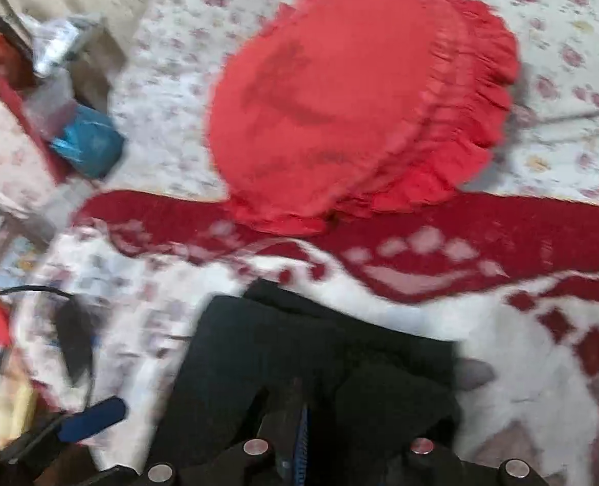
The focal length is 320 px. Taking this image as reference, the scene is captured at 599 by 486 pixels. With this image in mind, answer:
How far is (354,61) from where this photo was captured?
27.3cm

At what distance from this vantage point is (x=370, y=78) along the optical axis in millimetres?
268

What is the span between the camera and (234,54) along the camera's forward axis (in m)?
0.411

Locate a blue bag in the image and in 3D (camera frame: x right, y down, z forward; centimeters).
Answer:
[88, 143], at (-71.1, -37.4, 85.9)

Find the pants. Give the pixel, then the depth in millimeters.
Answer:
[287, 347], 172 millimeters

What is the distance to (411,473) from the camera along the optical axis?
6.1 centimetres

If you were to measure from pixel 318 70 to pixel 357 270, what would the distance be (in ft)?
0.691

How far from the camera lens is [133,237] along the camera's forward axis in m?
0.533

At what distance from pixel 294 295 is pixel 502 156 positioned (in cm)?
29.4

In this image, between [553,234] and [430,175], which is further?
[430,175]

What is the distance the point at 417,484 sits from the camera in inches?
2.25

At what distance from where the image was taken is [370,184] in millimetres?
297

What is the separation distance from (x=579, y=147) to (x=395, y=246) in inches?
10.67

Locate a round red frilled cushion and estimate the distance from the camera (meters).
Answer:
(358,107), 0.277 meters

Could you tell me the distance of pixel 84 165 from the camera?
921 millimetres

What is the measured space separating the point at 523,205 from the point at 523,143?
0.434 feet

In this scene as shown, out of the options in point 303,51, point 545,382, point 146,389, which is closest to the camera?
point 545,382

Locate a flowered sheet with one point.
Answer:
[583, 46]

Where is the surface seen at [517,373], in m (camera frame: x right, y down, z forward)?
(0.116, 0.065, 0.127)

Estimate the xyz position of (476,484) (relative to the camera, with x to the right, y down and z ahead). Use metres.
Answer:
(0.044, 0.059, 0.052)
